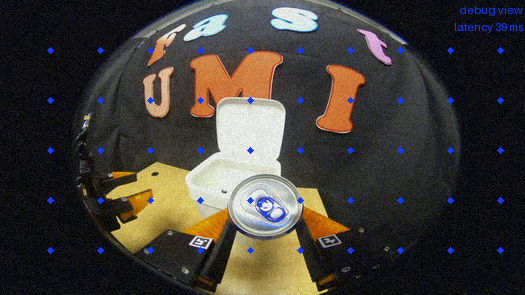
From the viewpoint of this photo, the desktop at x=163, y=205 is 41.8 centimetres away.
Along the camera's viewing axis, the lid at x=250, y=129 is 34.8 centimetres out.
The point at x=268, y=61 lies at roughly 33.5 centimetres from the camera.
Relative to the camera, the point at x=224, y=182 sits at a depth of 43.5 centimetres.
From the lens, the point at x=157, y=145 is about 64.6 centimetres away.
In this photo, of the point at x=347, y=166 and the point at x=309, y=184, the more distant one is the point at x=309, y=184.
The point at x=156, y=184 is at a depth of 54.1 centimetres.
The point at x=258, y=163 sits 38.2 centimetres from the camera.
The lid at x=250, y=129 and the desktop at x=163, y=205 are 54.7 centimetres apart.
